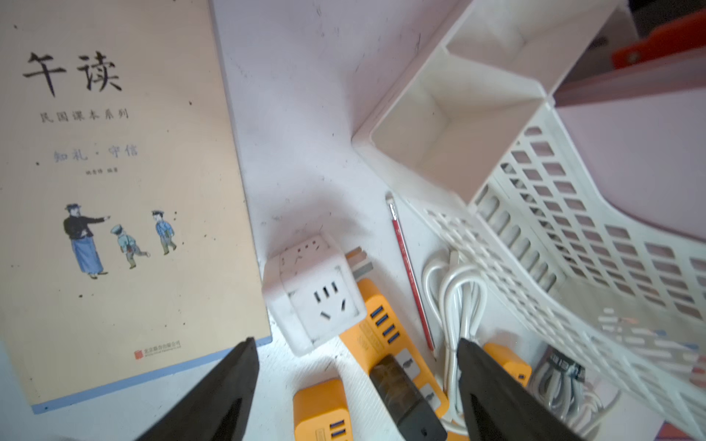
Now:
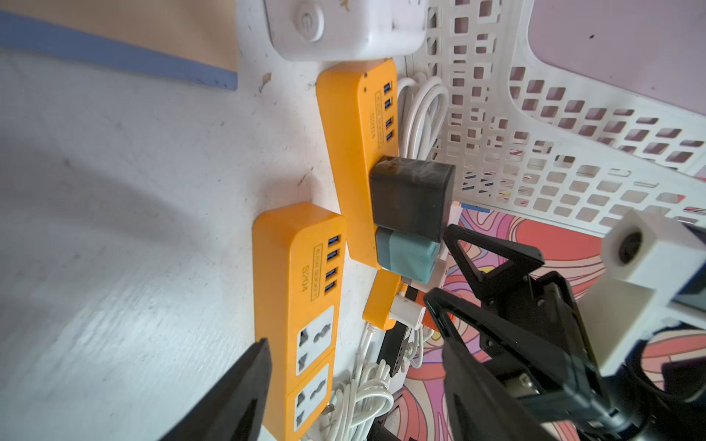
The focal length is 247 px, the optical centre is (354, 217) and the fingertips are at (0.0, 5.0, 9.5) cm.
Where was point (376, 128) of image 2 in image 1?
[368, 342]
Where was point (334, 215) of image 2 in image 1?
[331, 409]
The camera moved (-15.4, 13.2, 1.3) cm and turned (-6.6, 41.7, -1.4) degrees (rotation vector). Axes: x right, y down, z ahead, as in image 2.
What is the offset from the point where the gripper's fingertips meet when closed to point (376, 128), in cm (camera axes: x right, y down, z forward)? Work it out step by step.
Same point in image 1: (368, 342)
Lens distortion: small
Corrected for the turn = (368, 342) rotated by (6.6, -41.7, 1.4) degrees = (159, 333)
Disparity in x = 159 - 376 = -217 px
Pixels from centre = 159 - 354 = -195 px
Depth = (focal length · move right - pixels from centre · move ahead) / disparity = (247 · (-15.4) - (-195) · 1.3) / (-217) = (-3803.8 - (-253.5)) / (-217) = -3550.3 / (-217) = 16.4 cm
Right of the camera ≈ 1.5 cm
Down from the camera ≈ -5.6 cm
From the fingertips = (right, down, depth) - fingertips = (1.5, -5.6, 16.4) - (0.0, 5.0, 9.5) = (1.5, -10.6, 6.9) cm
Would closing now pinch that exact spot? no
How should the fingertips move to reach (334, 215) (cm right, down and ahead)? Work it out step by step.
Same point in image 1: (331, 409)
Lens distortion: small
Corrected for the turn = (331, 409) rotated by (6.6, -41.7, 1.4) degrees = (98, 433)
Disparity in x = 98 - 334 = -236 px
Pixels from centre = 98 - 354 = -256 px
Depth = (focal length · move right - pixels from centre · move ahead) / disparity = (247 · (-15.4) - (-256) · 1.3) / (-236) = (-3803.8 - (-332.8)) / (-236) = -3471 / (-236) = 14.7 cm
Right of the camera = (x - centre x) · depth / focal length = (334 - 354) · 14.7 / 247 = -1.2 cm
Down from the camera = (y - centre y) · depth / focal length = (215 - 217) · 14.7 / 247 = -0.1 cm
From the fingertips = (right, down, depth) - fingertips = (-1.2, -0.1, 14.7) - (0.0, 5.0, 9.5) = (-1.2, -5.1, 5.2) cm
Would closing now pinch that exact spot? no
